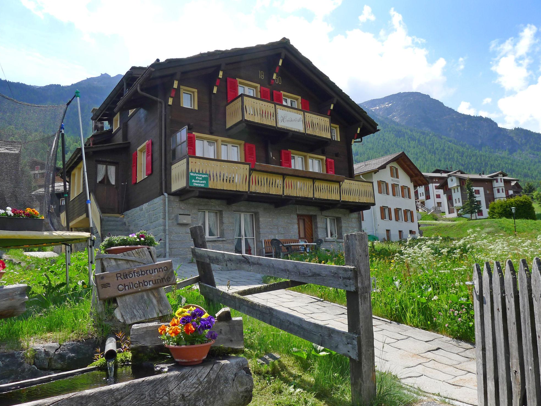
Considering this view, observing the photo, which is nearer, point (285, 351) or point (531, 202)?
point (285, 351)

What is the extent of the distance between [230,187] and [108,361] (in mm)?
11683

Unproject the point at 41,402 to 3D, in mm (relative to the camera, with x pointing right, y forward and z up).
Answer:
(-1212, 2096, -1058)

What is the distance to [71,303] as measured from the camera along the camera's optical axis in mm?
5148

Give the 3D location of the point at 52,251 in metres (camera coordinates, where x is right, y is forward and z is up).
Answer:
(-8.41, 15.21, -1.85)

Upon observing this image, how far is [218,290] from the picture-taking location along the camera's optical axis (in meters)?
5.27

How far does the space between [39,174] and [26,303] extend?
2.10 m

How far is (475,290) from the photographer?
133 inches

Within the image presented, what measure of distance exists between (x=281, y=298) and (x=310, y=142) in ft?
40.3

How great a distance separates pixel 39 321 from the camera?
14.9 ft

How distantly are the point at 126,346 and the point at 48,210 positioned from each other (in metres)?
3.34

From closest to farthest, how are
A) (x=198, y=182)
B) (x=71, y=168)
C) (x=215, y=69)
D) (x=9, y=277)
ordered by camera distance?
(x=9, y=277) < (x=198, y=182) < (x=215, y=69) < (x=71, y=168)

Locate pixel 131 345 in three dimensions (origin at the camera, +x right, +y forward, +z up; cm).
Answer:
(-114, 325, -117)

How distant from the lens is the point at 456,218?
67.3 m

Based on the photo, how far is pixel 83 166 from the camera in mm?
7643

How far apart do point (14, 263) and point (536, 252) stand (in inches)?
521

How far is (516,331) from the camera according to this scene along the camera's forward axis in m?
2.76

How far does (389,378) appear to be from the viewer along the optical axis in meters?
3.59

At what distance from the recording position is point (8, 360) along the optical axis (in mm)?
3767

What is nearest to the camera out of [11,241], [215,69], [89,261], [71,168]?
[11,241]

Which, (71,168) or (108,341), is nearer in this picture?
(108,341)

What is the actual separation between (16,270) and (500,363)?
999cm

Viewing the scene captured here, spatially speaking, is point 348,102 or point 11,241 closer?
point 11,241
